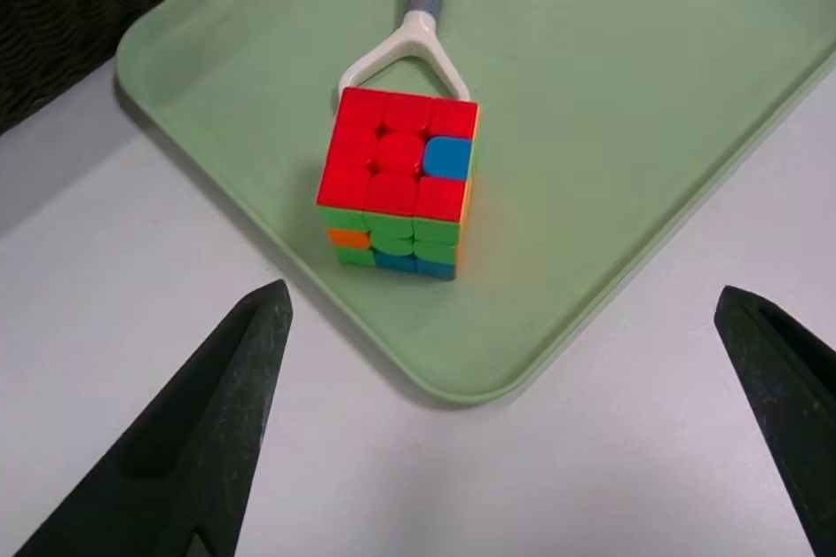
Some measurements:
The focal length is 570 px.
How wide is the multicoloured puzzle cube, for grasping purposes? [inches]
2.2 inches
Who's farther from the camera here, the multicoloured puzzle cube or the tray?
The tray
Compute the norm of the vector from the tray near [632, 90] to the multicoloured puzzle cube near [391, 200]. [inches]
6.3 inches
